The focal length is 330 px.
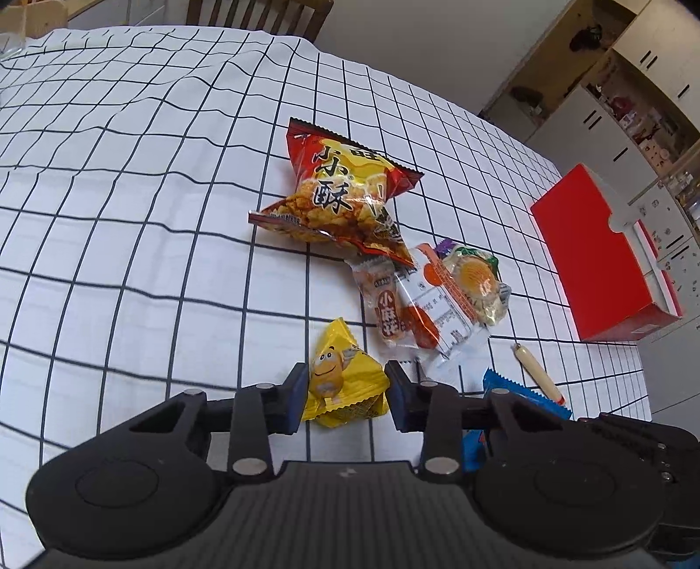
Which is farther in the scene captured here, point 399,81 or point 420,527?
point 399,81

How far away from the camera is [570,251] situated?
0.342 m

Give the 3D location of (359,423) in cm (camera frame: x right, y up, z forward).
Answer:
(0.8, -7.7, 18.0)

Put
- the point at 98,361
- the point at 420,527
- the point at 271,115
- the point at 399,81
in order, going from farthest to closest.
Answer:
the point at 399,81 → the point at 271,115 → the point at 98,361 → the point at 420,527

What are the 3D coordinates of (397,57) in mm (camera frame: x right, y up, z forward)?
(185, 845, 950)

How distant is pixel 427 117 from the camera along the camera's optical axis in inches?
16.03

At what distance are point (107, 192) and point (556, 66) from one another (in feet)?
11.280

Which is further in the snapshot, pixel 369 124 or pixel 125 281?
pixel 369 124

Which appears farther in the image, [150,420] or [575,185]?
[575,185]

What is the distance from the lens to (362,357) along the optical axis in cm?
15.6

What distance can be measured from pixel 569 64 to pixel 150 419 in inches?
137.33

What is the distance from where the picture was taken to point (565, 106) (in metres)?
1.774

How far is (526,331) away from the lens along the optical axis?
27.9 cm

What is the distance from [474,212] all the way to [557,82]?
122.59 inches

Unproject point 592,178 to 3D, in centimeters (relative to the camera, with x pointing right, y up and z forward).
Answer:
(31.4, 14.5, 31.1)

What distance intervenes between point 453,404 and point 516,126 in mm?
3022

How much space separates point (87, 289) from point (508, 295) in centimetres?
29.6

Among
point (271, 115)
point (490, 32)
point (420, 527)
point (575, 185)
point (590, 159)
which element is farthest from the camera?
point (590, 159)

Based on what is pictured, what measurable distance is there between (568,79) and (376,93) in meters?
2.922

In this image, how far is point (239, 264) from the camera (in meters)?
0.197

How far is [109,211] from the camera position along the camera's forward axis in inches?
6.82

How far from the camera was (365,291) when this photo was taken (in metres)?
0.203

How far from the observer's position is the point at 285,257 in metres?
0.213
